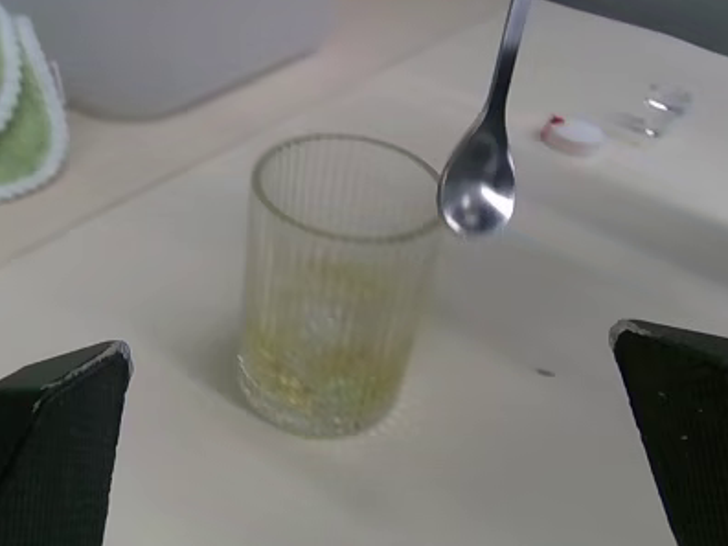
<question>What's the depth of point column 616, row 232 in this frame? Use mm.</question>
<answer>About 427 millimeters.</answer>
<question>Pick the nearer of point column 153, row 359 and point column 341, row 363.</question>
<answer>Point column 341, row 363, I think.</answer>
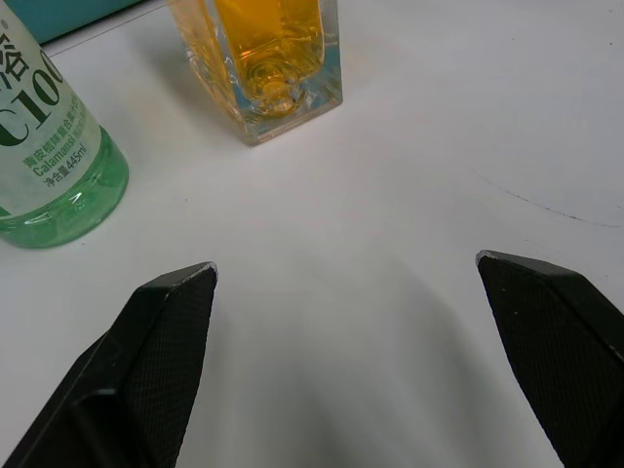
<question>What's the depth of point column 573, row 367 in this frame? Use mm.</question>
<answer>About 65 millimeters.</answer>
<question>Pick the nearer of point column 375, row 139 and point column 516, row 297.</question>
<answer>Point column 516, row 297, I think.</answer>
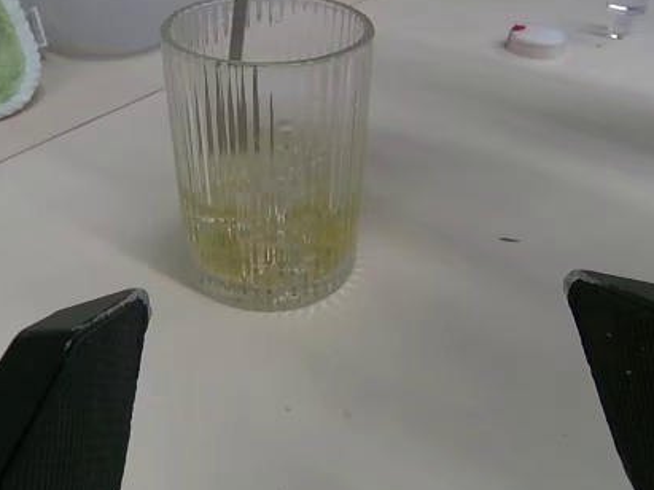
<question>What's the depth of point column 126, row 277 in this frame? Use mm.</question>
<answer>About 243 millimeters.</answer>
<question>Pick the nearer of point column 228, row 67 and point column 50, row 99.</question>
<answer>Point column 228, row 67, I think.</answer>
